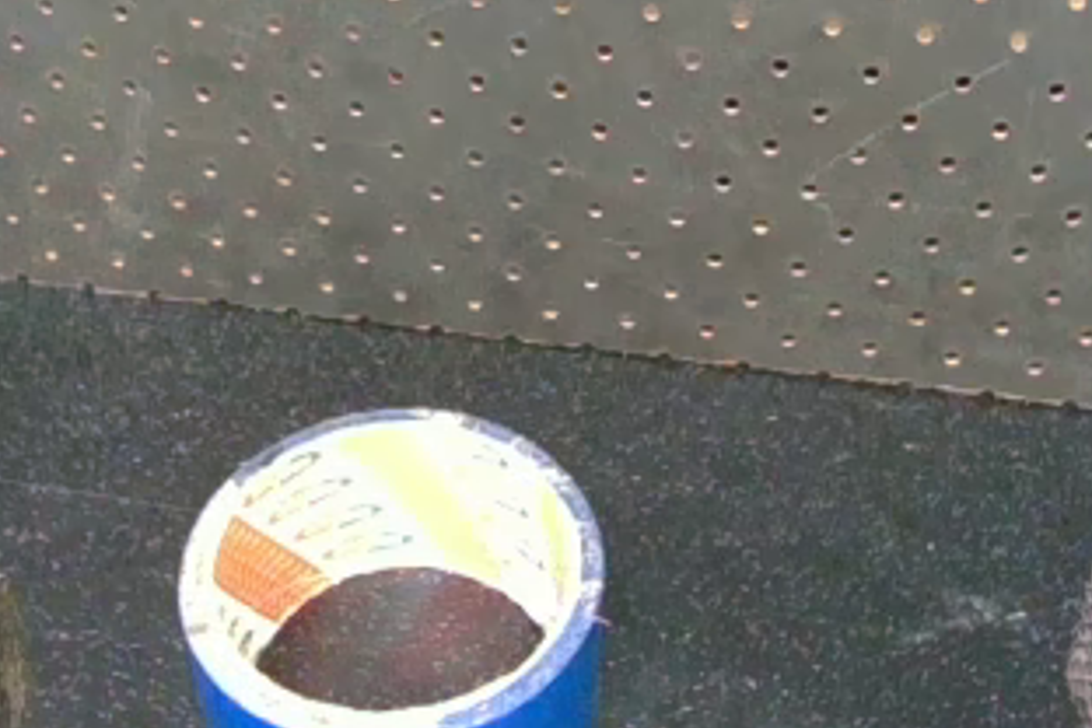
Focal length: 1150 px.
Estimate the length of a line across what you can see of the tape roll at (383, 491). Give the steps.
Real size ≈ 7.8 cm
Edge pixels: (187, 633), (600, 633)
Size in the image = 600 - 187 = 413 px
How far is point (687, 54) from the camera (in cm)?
33.4
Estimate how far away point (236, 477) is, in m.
0.25
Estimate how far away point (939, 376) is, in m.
0.36
